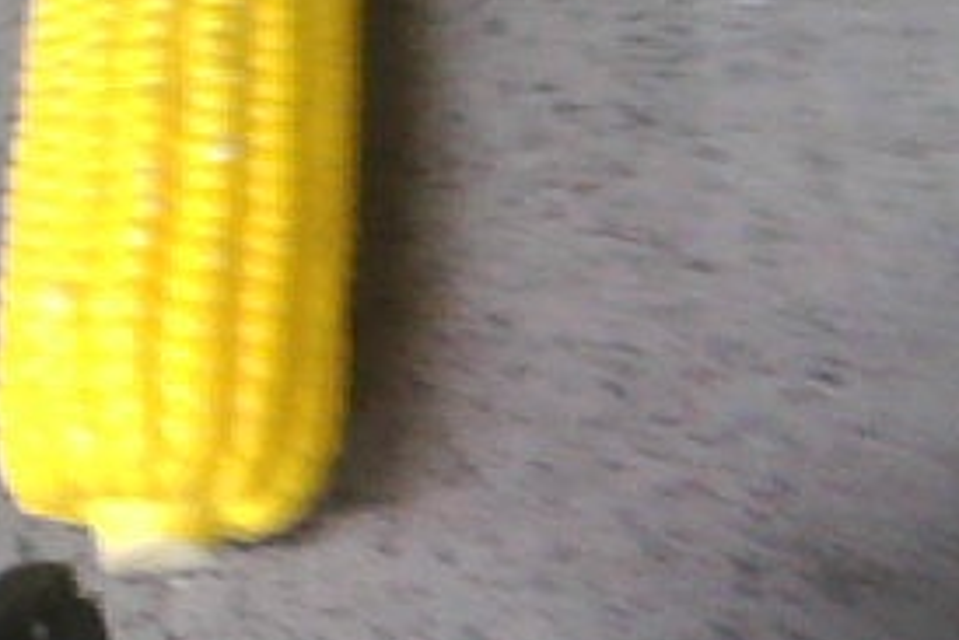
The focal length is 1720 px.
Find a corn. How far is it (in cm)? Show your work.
Location: (187, 75)
Edges: (32, 9), (363, 35)
Span in pixels = √((363 - 32)² + (35 - 9)²) = 332 px
Physical span ≈ 4.8 cm
Distance = focal length × physical span / span in pixels = 1720 × 4.8 / 332 = 24.9 cm
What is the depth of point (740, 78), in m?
0.271
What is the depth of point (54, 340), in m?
0.227
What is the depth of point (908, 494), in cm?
24.3
